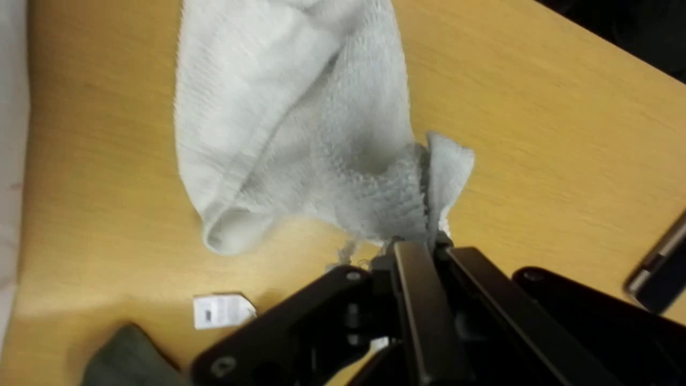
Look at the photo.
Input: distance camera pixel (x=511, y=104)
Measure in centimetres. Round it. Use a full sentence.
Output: The distance from the camera to pixel (x=511, y=104) is 37 centimetres.
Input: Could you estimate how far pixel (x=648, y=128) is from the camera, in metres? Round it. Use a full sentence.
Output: Pixel (x=648, y=128) is at a depth of 0.42 metres.
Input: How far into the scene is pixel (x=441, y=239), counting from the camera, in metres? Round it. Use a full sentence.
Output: From the viewpoint of this photo, pixel (x=441, y=239) is 0.15 metres away.
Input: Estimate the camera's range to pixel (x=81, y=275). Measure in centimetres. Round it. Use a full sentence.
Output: The distance between the lens and pixel (x=81, y=275) is 31 centimetres.
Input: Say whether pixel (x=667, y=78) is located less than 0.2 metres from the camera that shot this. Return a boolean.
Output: false
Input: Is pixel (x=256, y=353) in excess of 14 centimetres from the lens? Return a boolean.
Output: false
